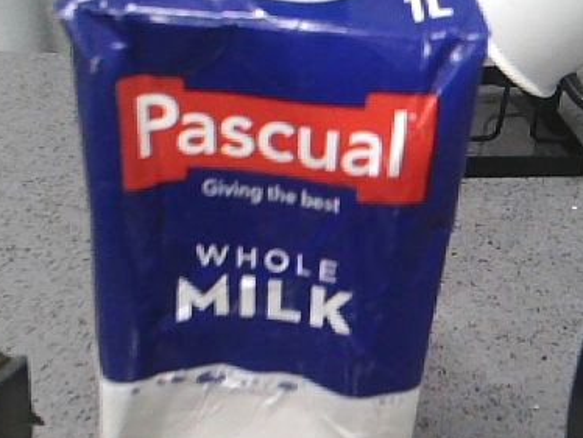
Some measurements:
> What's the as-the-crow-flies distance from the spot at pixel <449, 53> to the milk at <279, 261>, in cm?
Around 5.0 cm, point to point.
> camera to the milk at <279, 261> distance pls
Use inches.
The depth is 5.8 in.
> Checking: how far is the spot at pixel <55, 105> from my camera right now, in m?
I'd say 0.521 m.
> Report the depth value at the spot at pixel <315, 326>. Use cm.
It's about 15.3 cm away.
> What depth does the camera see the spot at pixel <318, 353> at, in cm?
About 15.6 cm from the camera.
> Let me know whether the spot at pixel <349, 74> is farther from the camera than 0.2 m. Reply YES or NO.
NO
